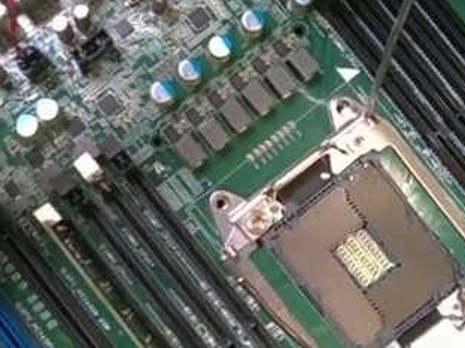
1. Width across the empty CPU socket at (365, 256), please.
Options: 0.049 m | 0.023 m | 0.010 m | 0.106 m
0.049 m
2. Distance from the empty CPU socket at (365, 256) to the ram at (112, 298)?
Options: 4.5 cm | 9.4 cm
9.4 cm
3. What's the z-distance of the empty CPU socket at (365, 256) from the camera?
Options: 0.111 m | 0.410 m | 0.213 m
0.213 m
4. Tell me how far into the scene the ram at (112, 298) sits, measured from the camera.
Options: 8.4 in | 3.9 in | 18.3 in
8.4 in
